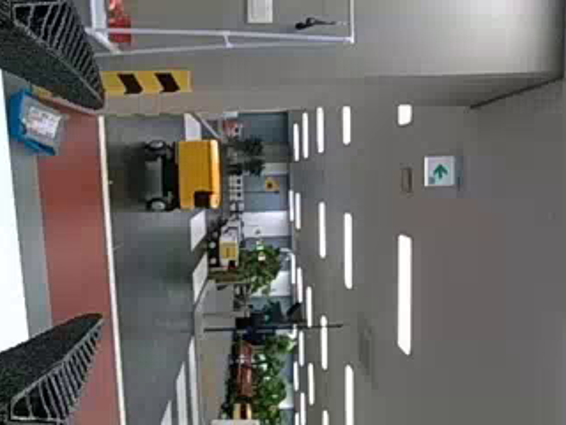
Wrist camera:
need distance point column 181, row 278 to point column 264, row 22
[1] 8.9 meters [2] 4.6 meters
2
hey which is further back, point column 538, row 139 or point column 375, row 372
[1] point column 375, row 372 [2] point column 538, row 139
1
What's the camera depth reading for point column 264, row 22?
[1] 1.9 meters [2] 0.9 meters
1
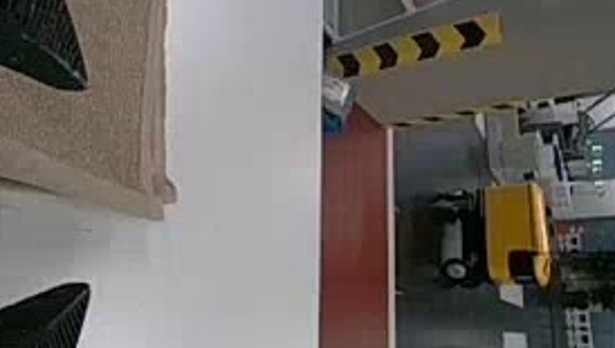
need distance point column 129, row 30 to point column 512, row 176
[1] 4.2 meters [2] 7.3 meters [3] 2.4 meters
2
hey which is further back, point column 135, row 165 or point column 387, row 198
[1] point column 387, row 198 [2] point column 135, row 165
1
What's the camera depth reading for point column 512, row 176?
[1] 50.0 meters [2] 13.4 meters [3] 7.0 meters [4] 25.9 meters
3
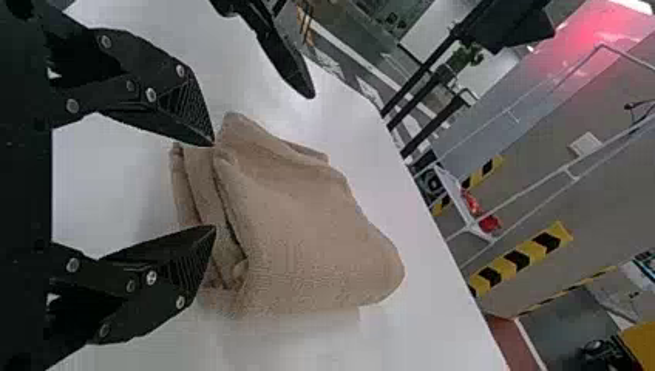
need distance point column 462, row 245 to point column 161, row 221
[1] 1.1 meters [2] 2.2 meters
2
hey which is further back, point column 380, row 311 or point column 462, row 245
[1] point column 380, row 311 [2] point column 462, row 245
2
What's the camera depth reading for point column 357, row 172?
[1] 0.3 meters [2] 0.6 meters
2
